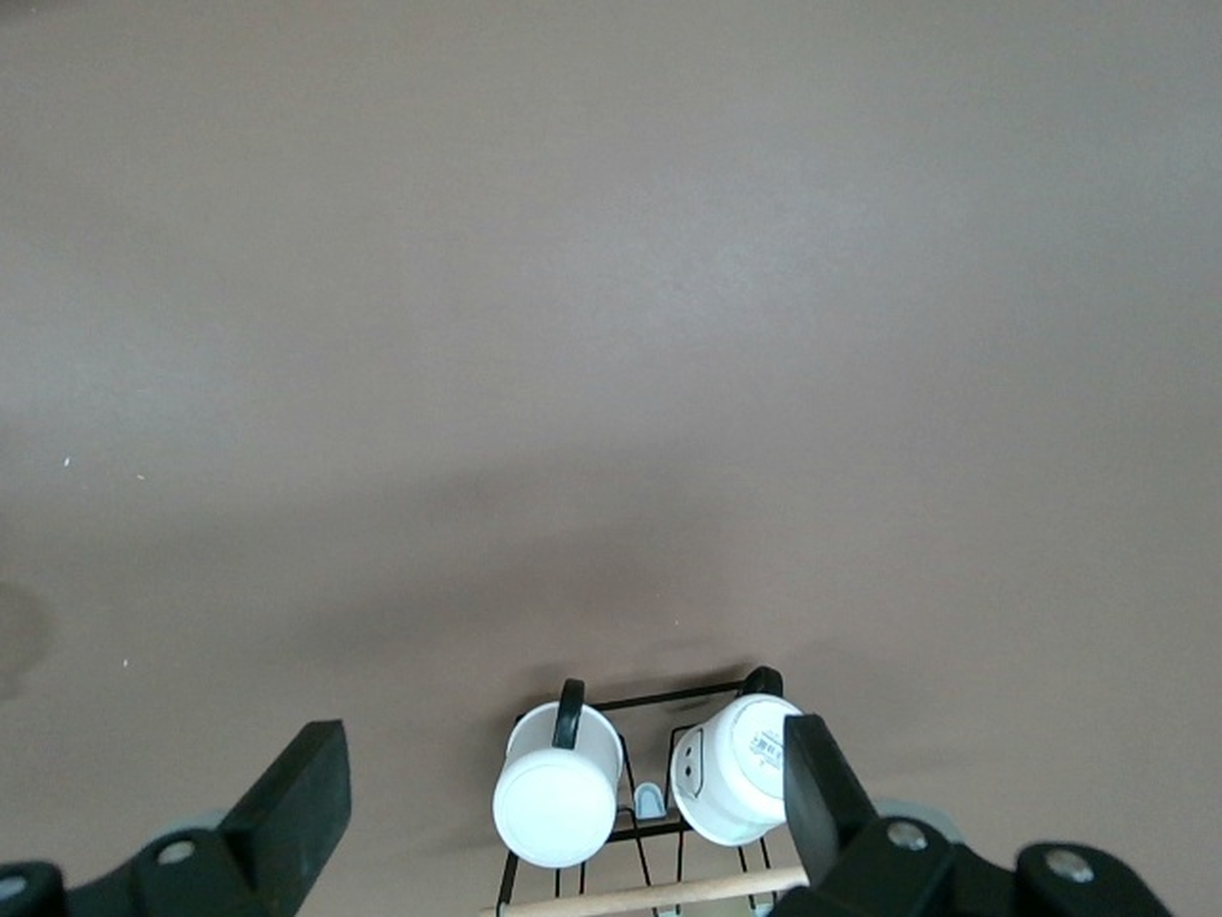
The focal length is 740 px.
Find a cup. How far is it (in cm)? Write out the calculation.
Pixel: (554, 801)
Edge pixels: (507, 759), (616, 788)
Apparent span = √((616 - 507)² + (788 - 759)²) = 113 px
Real span ≈ 8.1 cm
Depth = focal length · real span / apparent span = 740 · 8.1 / 113 = 53.0 cm
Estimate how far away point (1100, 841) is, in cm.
68.0
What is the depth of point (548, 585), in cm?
64.6
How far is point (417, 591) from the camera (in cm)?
64.7
